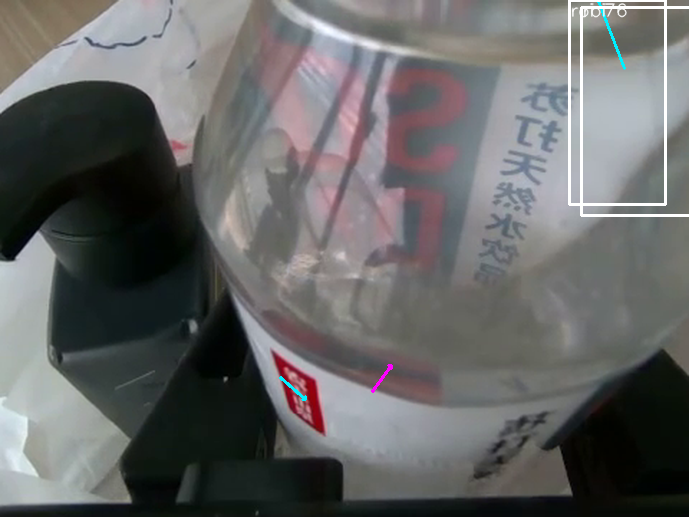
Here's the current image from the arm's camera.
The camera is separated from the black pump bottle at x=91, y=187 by 85 millimeters.
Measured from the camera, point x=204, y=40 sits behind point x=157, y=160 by 113 millimeters.
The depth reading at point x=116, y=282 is 101 millimeters.
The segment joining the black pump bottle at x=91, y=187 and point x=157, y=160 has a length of 13 millimeters.
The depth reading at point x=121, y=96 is 93 millimeters.
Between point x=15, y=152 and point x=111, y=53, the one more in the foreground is point x=15, y=152.
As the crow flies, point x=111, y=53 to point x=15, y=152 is 108 millimeters.
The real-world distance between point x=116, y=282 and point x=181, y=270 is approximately 13 millimeters.
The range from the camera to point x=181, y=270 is 104 millimeters.
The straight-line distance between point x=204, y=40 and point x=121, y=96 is 131 millimeters.
